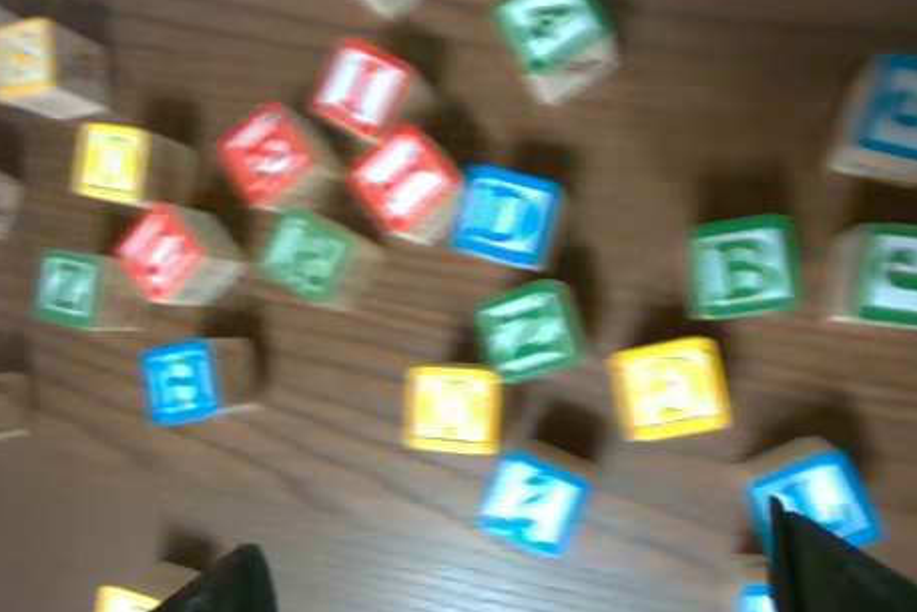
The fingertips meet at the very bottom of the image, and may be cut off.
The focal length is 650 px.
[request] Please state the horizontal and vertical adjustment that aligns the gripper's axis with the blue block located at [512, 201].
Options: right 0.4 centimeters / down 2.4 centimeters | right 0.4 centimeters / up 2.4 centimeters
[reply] right 0.4 centimeters / up 2.4 centimeters
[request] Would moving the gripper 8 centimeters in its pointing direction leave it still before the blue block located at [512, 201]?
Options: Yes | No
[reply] Yes
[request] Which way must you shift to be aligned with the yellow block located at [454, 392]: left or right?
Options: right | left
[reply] left
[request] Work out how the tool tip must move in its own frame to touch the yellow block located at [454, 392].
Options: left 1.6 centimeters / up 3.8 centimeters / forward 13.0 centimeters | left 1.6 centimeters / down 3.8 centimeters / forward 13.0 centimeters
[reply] left 1.6 centimeters / down 3.8 centimeters / forward 13.0 centimeters
